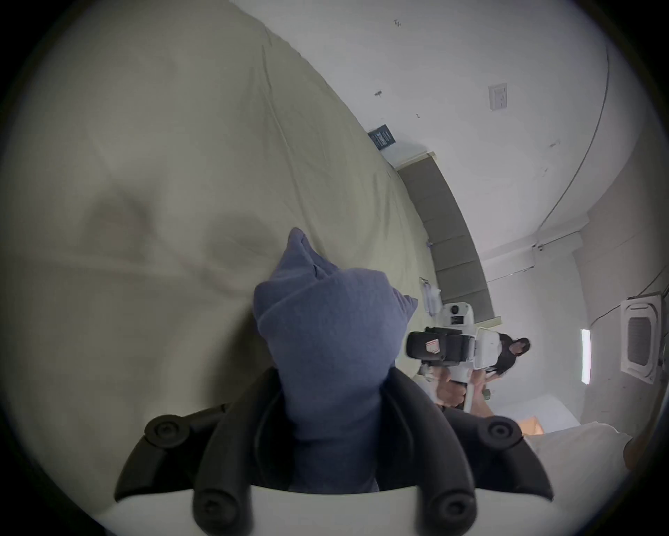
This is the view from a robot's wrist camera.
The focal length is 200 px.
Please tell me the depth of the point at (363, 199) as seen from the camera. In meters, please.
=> 0.405
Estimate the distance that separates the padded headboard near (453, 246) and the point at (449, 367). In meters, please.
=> 0.935
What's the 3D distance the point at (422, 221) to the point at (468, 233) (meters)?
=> 0.294
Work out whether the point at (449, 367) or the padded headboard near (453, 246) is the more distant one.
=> padded headboard near (453, 246)
